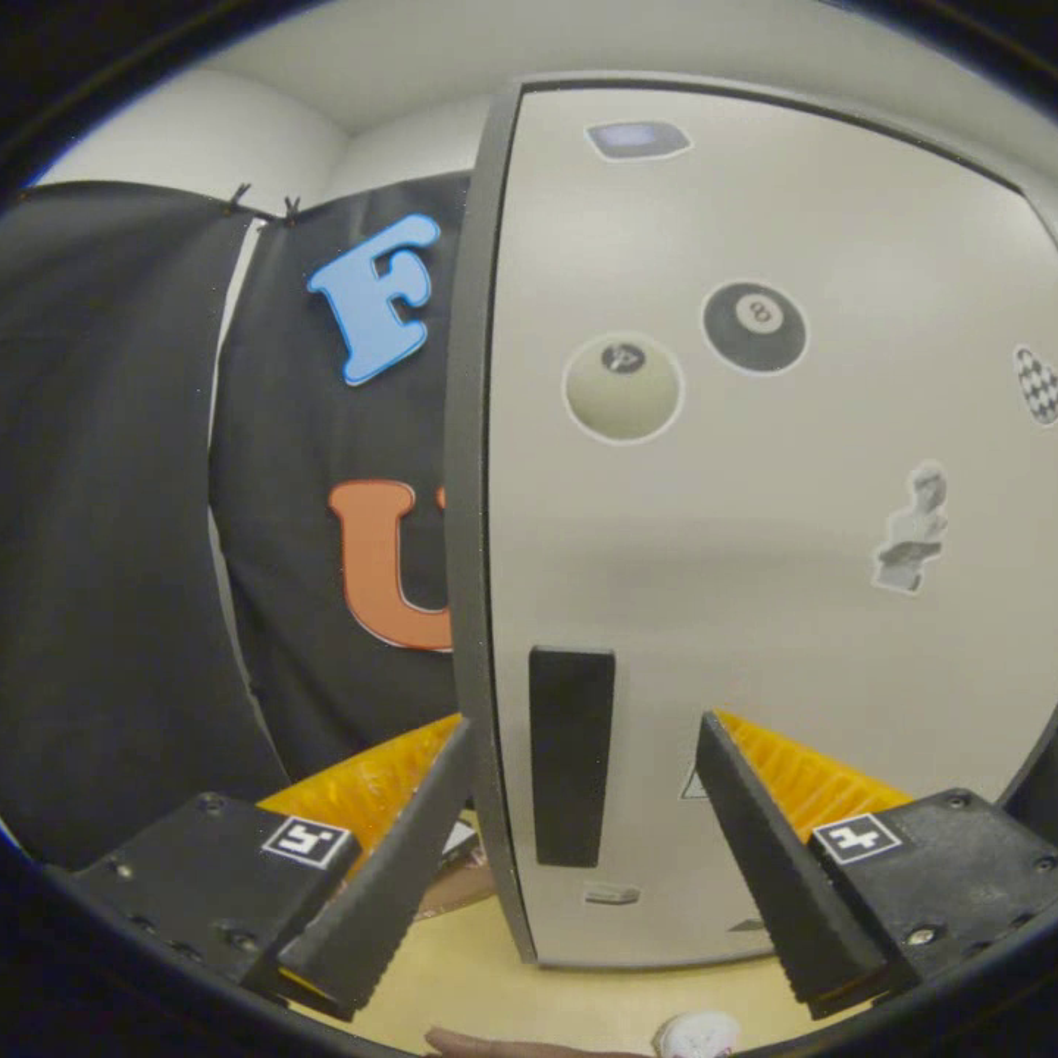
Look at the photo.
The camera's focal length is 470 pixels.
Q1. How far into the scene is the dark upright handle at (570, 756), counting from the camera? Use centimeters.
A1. I'd say 22.1 cm.

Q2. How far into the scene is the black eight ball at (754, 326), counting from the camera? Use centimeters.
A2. I'd say 17.5 cm.

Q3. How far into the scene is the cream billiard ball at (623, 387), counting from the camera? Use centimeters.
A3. I'd say 18.7 cm.

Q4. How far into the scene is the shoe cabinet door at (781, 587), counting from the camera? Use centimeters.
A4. I'd say 19.5 cm.

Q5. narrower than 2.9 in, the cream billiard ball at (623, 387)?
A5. Yes.

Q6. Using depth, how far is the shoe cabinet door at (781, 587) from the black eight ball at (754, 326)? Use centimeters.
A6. About 13.2 cm, straight-line.

